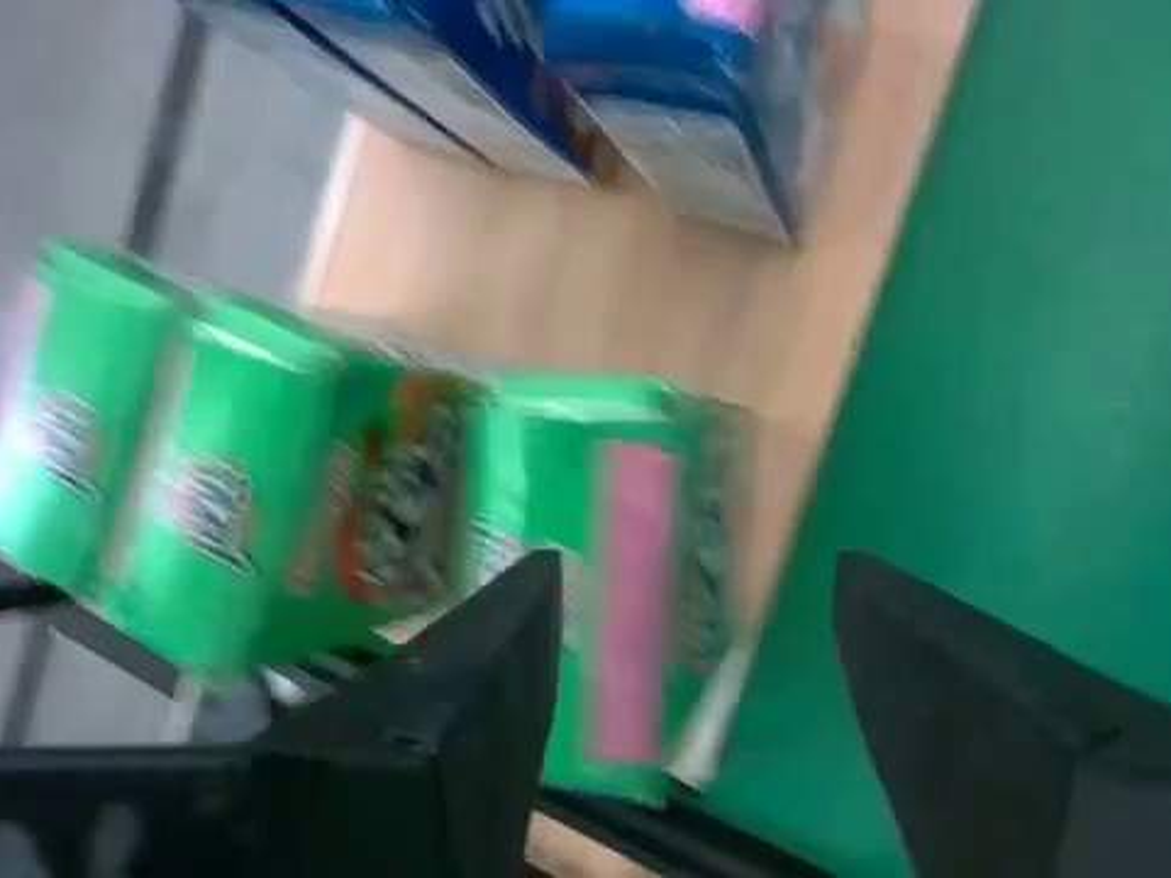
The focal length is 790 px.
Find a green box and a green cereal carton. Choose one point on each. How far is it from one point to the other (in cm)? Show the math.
Green box: pixel (93, 328), depth ≈ 16.7 cm
Green cereal carton: pixel (603, 449), depth ≈ 13.6 cm
Difference in the image plane ≈ 11.3 cm
Depth difference = 16.7 - 13.6 = 3.1 cm
Distance = sqrt(difference in the image plane^2 + depth difference^2) = sqrt(11.3^2 + 3.1^2) = 11.7 cm
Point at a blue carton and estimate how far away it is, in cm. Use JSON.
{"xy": [445, 49], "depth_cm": 16.6}
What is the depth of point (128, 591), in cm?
15.9
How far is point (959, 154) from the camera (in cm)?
27.1
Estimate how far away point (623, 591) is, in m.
0.139
